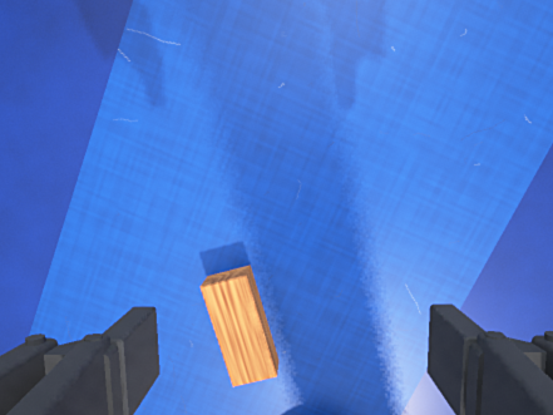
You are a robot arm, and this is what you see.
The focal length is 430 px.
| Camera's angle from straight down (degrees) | 9 |
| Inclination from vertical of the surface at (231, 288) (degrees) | 90 |
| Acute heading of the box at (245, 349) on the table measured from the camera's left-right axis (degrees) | 74 |
